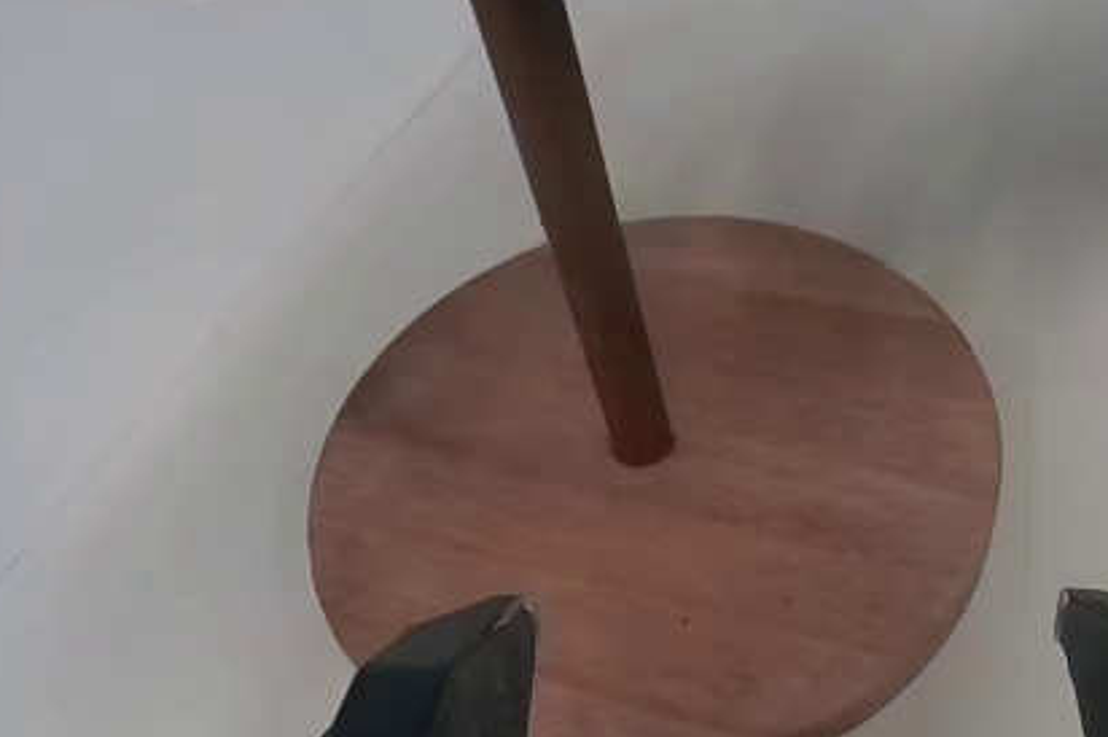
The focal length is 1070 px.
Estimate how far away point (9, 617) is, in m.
0.230
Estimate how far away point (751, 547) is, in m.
0.201
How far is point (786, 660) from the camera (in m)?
0.187
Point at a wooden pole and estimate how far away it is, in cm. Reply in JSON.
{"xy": [517, 4], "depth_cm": 13.2}
